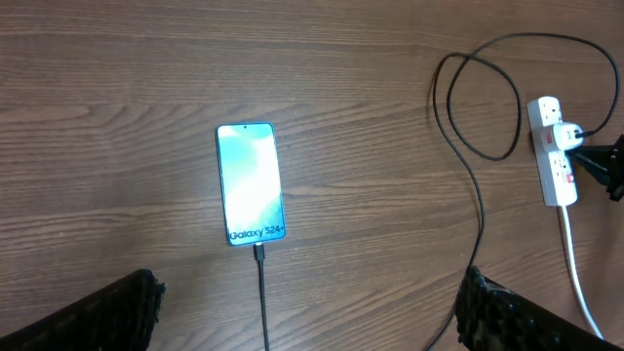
| width across the phone | 3.0 in |
| the phone real-world length | 6.1 in |
| the socket strip camera range | 22.9 in |
| the phone camera range | 16.4 in |
